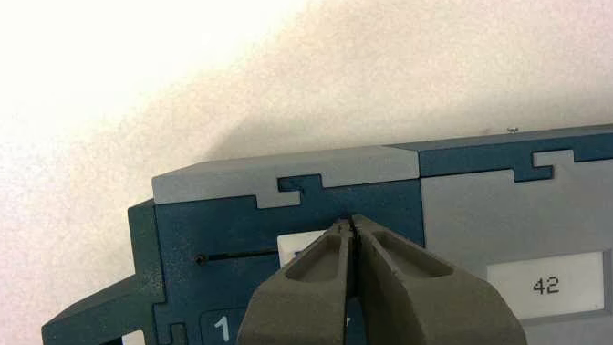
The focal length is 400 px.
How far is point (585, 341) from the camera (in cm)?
16.0
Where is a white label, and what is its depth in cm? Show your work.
Location: (549, 287)
Edges: (544, 259), (551, 315)
Size in the image = √((551 - 544)² + (315 - 259)²) = 56 px
Physical size ≈ 2.4 cm
Depth = focal length × physical size / size in the image = 400 × 2.4 / 56 = 17.1 cm
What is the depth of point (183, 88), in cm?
22.6
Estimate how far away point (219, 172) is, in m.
0.144
